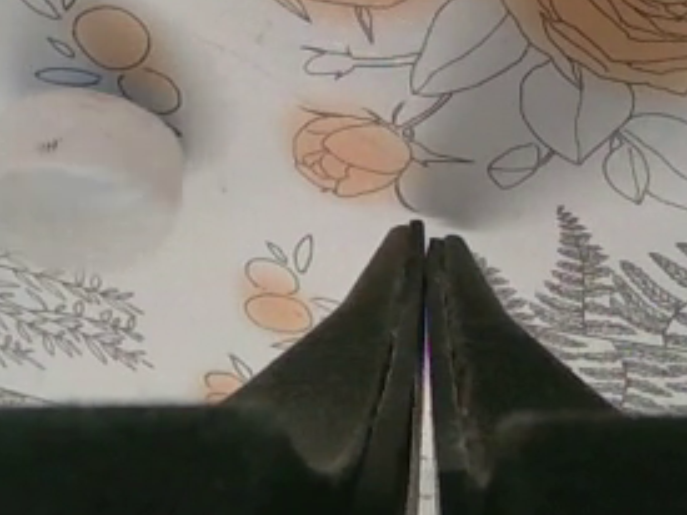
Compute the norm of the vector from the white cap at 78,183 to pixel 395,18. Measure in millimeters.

55 mm.

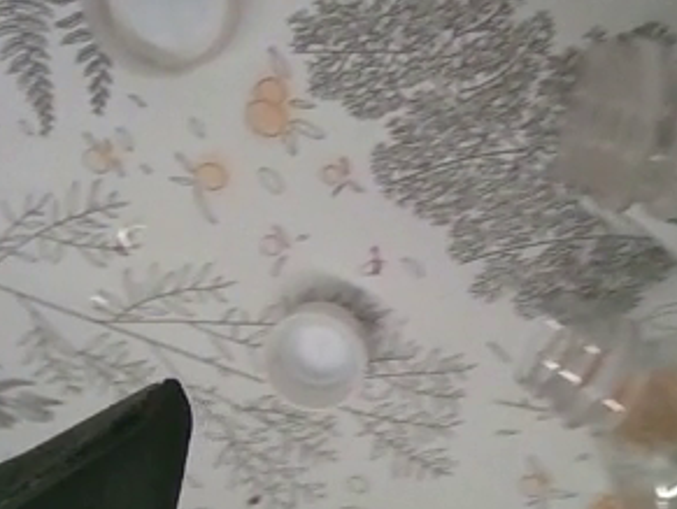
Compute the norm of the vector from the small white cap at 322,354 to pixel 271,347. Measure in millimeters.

17 mm.

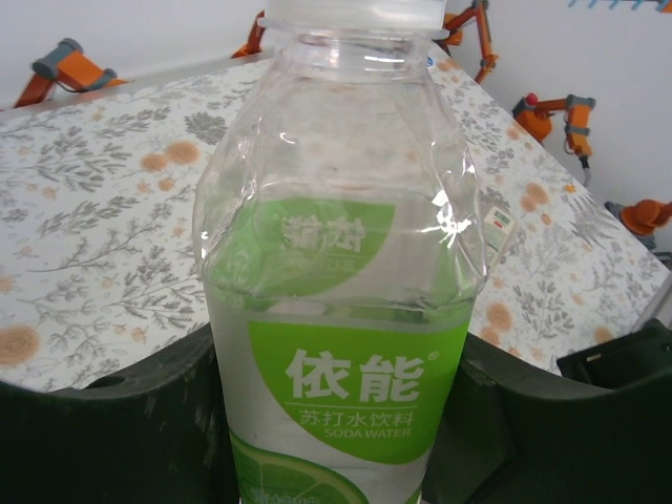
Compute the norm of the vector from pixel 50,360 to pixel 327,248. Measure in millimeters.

426 mm.

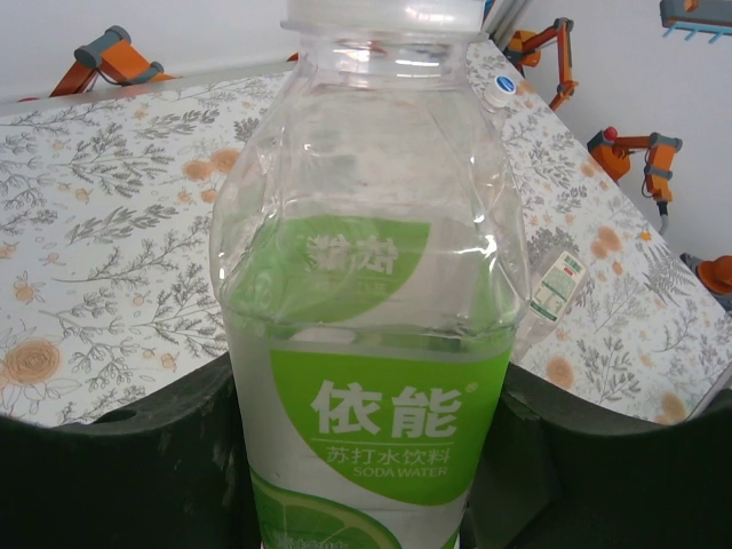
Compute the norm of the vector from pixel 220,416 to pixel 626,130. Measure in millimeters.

941 mm.

